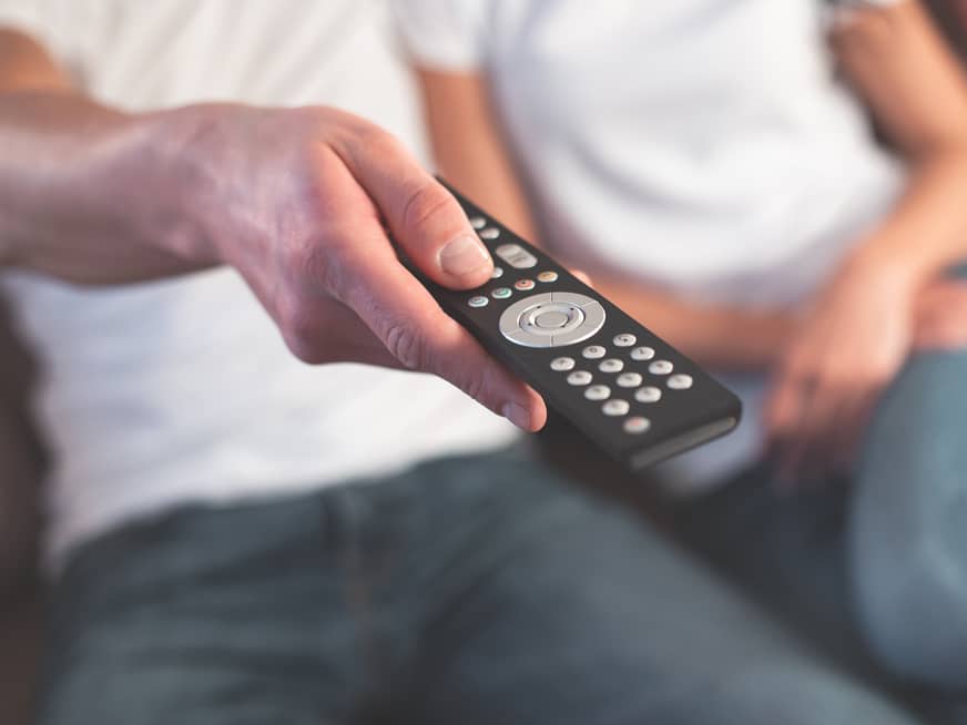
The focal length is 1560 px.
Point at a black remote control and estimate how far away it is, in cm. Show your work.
Location: (586, 353)
Endpoints: (406, 263), (709, 439)
Size in the image = sqrt((709 - 406)^2 + (439 - 263)^2) = 350 px
Physical size: about 12.5 cm
Distance from the camera = focal length * physical size / size in the image = 1560 * 12.5 / 350 = 55.7 cm
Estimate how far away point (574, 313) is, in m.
0.578
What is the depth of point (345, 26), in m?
0.787
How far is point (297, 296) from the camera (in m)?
0.599
